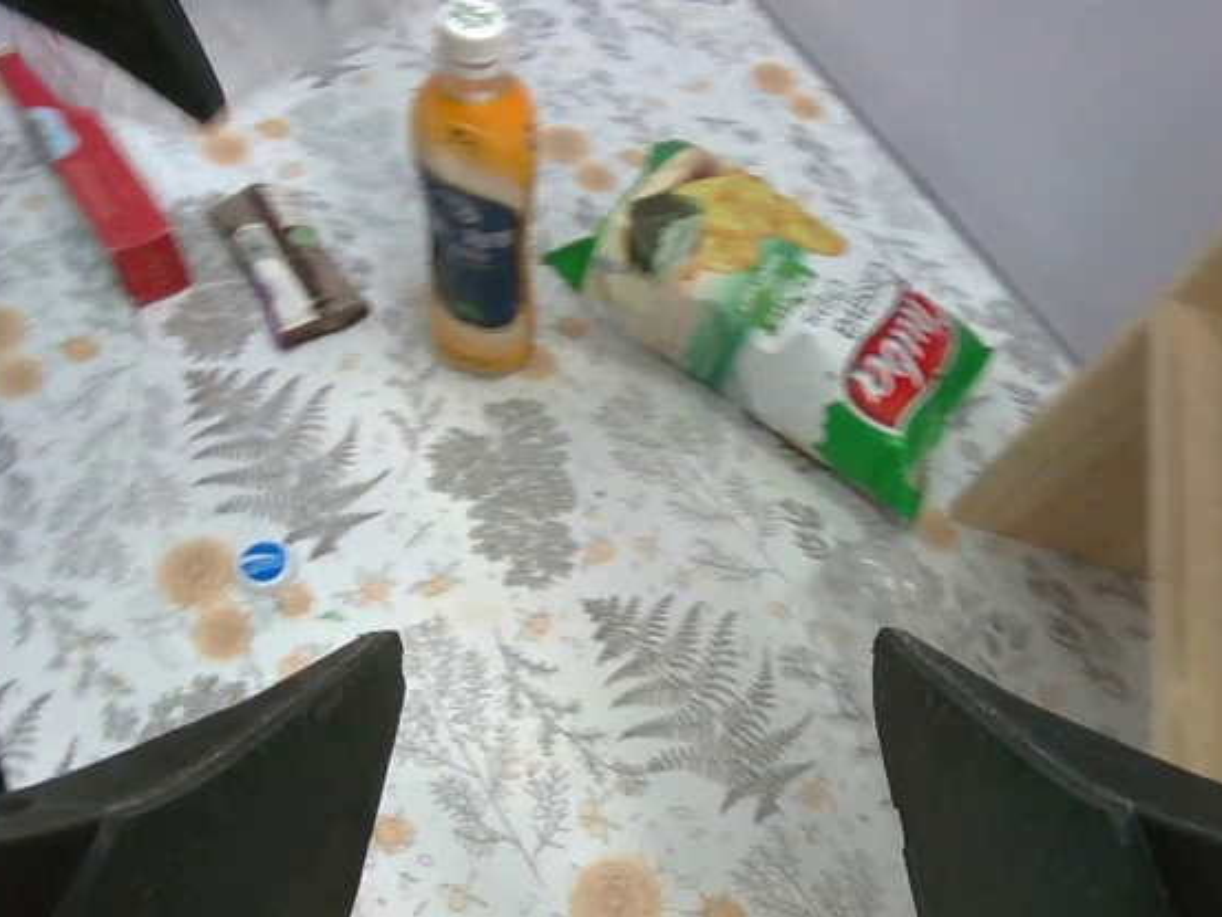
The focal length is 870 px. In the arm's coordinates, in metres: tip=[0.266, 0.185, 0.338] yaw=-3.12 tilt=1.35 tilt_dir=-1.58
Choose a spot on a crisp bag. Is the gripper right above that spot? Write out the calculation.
Crisp bag: at (714, 266)
Going straight down, the gripper lands at: (561, 868)
Offset right in the picture ~ 0.069 m
Offset up in the picture ~ 0.313 m
Picture right, in the arm's axes = (cos(yaw), sin(yaw)) = (cos(-3.12), sin(-3.12)) = (-1.000, -0.022)
Picture up, in the arm's axes = (-sin(yaw), cos(yaw)) = (0.022, -1.000)
Move = offset right * picture right + offset up * picture up = 0.069 * (-1.000, -0.022) + 0.313 * (0.022, -1.000) = (-0.062, -0.315) m
New position = tip + move = (0.266, 0.185) + (-0.062, -0.315) = (0.204, -0.130) m
Length of the move = sqrt((-0.062)**2 + (-0.315)**2) = 0.321 m
Lined up (within 0.02 m)? 0.321 >= 0.02, so no
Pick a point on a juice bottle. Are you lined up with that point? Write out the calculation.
Juice bottle: at (473, 111)
Going straight down, the gripper lands at: (561, 868)
Offset right in the picture ~ -0.061 m
Offset up in the picture ~ 0.303 m
Picture right, in the arm's axes = (cos(yaw), sin(yaw)) = (cos(-3.12), sin(-3.12)) = (-1.000, -0.022)
Picture up, in the arm's axes = (-sin(yaw), cos(yaw)) = (0.022, -1.000)
Move = offset right * picture right + offset up * picture up = -0.061 * (-1.000, -0.022) + 0.303 * (0.022, -1.000) = (0.068, -0.302) m
New position = tip + move = (0.266, 0.185) + (0.068, -0.302) = (0.334, -0.117) m
Length of the move = sqrt(0.068**2 + (-0.302)**2) = 0.310 m
Lined up (within 0.02 m)? 0.310 >= 0.02, so no
